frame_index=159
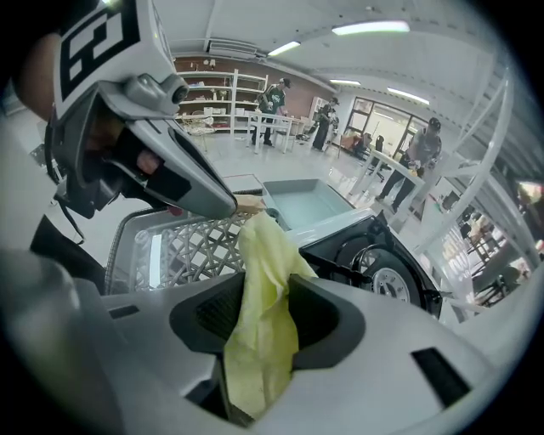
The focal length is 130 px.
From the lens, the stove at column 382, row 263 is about 135 millimetres away.
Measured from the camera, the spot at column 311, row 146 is 3700 millimetres away.
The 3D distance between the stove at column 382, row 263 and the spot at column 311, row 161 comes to 2926 millimetres.
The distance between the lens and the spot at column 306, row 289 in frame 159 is 72 millimetres.
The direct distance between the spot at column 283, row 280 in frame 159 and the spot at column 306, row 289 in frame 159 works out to 27 millimetres.
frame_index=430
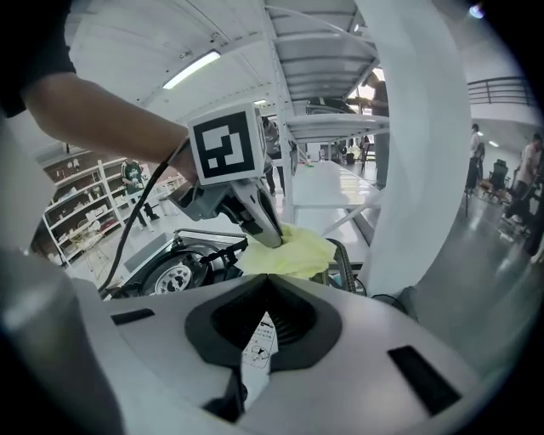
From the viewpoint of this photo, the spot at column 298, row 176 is 1261 millimetres away.
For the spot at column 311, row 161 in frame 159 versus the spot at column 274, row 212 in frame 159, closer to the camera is the spot at column 274, row 212 in frame 159.
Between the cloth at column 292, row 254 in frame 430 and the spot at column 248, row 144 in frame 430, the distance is 145 millimetres.
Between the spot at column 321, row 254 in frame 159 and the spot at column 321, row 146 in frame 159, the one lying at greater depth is the spot at column 321, row 146 in frame 159.
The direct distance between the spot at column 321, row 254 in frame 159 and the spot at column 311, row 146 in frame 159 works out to 4350 millimetres.
